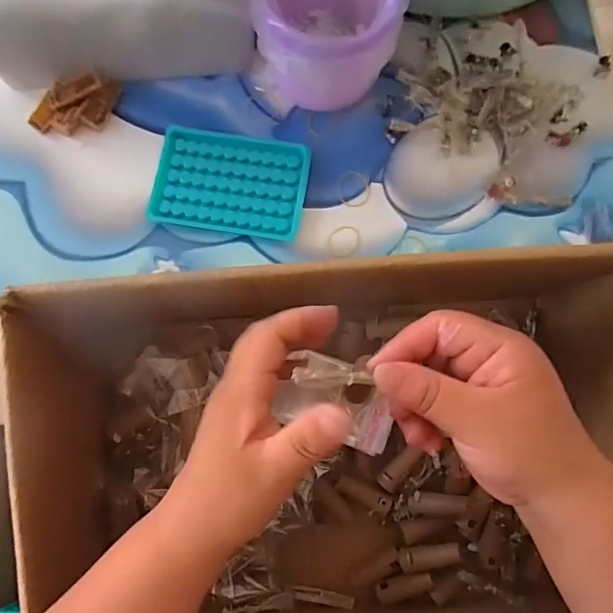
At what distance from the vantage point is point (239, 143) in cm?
46.2

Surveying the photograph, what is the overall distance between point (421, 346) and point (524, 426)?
0.06 meters

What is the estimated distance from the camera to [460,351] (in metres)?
0.23

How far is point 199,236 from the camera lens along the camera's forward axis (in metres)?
0.43

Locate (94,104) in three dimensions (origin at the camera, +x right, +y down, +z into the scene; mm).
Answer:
(-193, -175, 460)

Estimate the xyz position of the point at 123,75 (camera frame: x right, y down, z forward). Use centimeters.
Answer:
(-17.0, -20.5, 47.6)

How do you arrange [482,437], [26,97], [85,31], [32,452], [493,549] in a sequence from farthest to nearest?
[26,97], [85,31], [493,549], [32,452], [482,437]

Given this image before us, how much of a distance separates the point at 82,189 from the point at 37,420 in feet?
0.80

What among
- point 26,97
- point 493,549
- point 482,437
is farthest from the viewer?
point 26,97

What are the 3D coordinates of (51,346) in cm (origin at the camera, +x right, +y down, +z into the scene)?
(-17.3, 3.0, 31.3)

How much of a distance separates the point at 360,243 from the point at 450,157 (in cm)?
11.9

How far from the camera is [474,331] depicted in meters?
0.23

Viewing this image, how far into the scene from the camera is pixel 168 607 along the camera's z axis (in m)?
0.22

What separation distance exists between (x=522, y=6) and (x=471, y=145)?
0.16 meters

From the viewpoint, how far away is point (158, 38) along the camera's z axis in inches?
17.92

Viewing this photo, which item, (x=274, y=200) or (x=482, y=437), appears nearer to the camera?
(x=482, y=437)

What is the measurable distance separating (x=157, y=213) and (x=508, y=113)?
337 mm

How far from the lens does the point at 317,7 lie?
478 millimetres

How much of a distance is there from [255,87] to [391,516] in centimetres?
42.0

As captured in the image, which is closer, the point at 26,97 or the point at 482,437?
the point at 482,437

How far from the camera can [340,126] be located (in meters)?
0.47

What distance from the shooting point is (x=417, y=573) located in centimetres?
36.1

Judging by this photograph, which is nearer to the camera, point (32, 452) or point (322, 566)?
point (32, 452)
